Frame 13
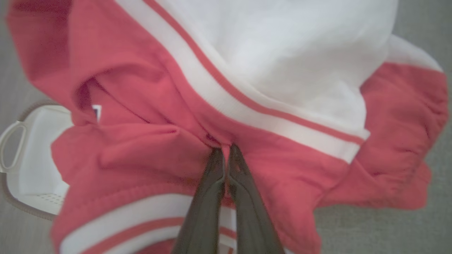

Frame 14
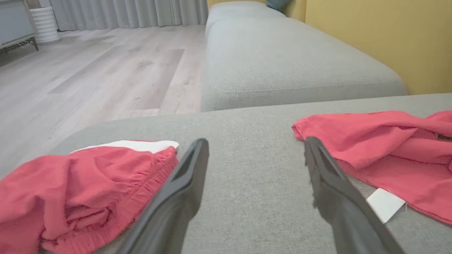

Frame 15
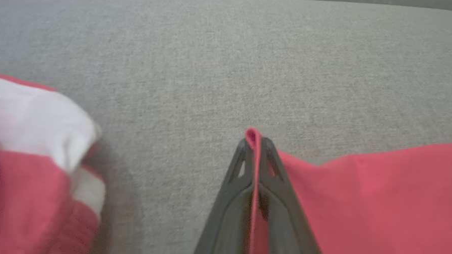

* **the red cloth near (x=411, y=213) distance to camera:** 10.8 centimetres
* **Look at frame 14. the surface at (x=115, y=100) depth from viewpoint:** 143.8 centimetres
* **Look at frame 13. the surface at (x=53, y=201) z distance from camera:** 35.5 centimetres
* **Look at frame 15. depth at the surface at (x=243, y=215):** 6.9 centimetres
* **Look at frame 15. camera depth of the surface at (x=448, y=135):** 13.6 centimetres
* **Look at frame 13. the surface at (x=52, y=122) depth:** 39.2 centimetres
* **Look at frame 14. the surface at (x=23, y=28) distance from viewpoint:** 242.6 centimetres
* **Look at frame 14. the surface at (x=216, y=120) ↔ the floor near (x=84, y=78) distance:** 172.3 centimetres
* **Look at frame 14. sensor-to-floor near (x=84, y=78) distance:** 180.3 centimetres
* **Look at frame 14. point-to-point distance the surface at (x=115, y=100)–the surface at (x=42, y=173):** 129.9 centimetres
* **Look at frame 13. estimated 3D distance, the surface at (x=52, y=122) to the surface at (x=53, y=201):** 18.2 centimetres
